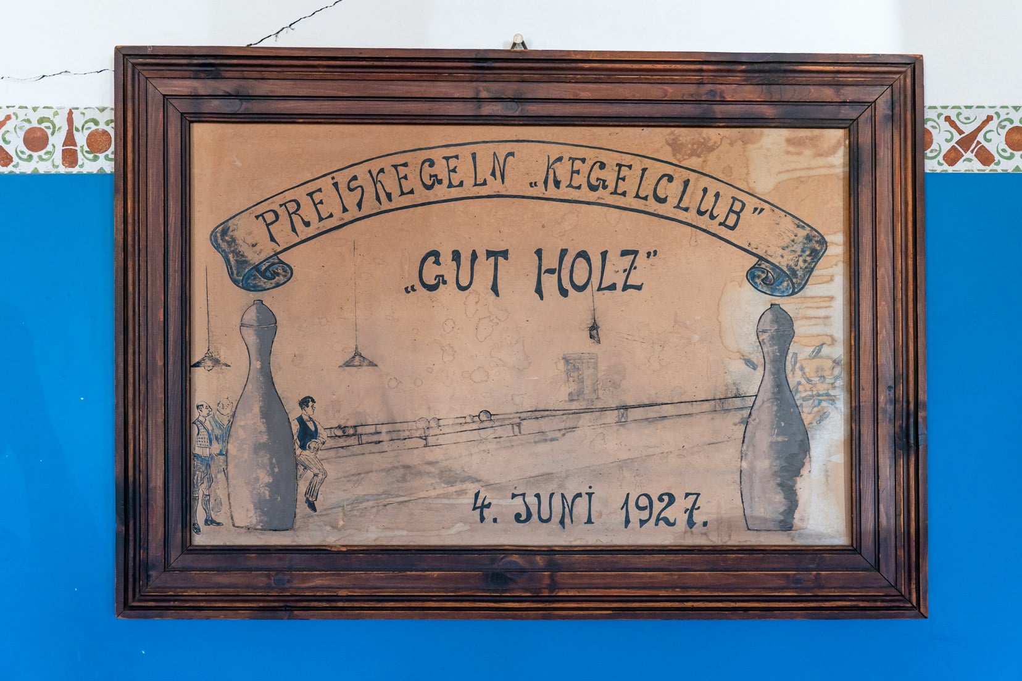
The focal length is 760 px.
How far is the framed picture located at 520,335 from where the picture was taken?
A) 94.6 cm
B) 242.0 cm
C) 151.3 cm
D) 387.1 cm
A
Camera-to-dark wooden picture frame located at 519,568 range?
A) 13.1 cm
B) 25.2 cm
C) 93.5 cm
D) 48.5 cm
C
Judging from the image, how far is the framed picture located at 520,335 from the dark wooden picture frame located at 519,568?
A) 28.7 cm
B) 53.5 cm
A
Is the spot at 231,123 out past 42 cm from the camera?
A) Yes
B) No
A
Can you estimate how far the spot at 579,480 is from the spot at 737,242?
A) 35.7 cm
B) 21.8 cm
A
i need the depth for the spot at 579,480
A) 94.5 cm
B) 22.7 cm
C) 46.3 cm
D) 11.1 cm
A
